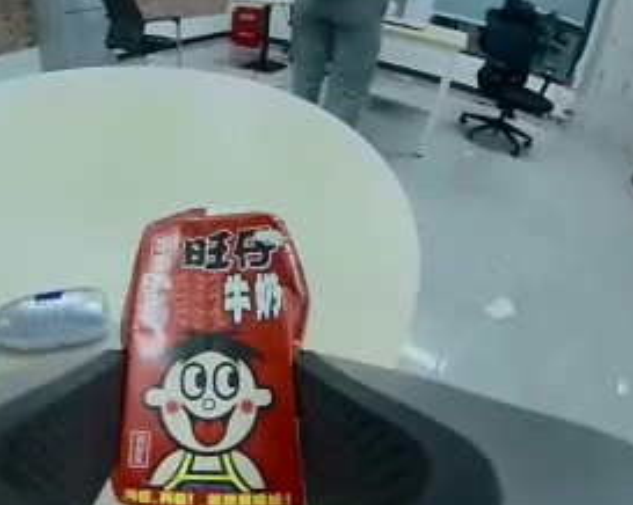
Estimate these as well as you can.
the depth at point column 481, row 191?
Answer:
Approximately 2.123m.
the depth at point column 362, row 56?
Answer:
Approximately 1.438m.
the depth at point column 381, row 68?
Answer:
Approximately 3.960m.
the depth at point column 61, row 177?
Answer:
Approximately 0.373m.
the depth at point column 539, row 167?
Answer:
Approximately 2.570m.
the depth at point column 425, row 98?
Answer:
Approximately 3.347m.
